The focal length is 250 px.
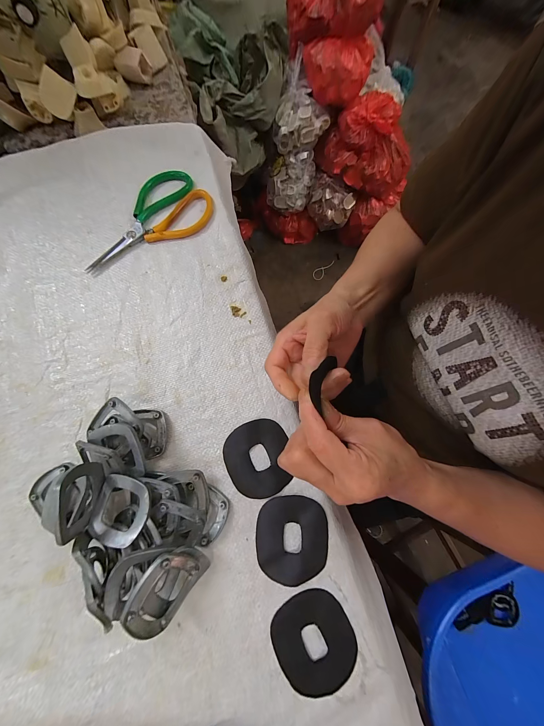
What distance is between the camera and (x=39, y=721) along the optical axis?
223mm

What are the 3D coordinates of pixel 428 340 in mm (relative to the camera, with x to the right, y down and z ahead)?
(155, -22, 246)

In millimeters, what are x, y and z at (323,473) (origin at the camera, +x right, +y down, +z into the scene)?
(36, 78, 174)

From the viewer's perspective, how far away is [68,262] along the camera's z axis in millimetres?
343

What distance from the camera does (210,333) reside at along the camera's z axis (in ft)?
1.051

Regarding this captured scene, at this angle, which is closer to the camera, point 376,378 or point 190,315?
point 190,315

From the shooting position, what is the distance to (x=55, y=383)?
304mm

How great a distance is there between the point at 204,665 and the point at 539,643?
0.696 m

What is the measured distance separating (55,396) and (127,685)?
0.986 ft

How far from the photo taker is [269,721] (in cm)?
23.3

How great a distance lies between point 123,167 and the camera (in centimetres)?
37.0

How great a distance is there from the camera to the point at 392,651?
0.813 feet

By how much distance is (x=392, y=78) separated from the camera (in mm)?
972

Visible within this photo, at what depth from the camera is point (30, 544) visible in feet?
0.874

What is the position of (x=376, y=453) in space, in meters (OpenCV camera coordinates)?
(0.077, 0.066, 0.181)

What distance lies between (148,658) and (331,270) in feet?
4.068

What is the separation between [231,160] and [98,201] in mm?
239

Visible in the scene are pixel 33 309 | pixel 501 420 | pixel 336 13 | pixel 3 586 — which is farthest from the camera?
pixel 336 13

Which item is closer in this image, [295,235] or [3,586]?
[3,586]

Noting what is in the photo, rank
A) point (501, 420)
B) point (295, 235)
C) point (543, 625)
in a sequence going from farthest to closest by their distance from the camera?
point (295, 235), point (543, 625), point (501, 420)

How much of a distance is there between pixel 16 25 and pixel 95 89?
9.6 centimetres

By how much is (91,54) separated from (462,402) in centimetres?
65.3

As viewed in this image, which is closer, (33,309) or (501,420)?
(501,420)
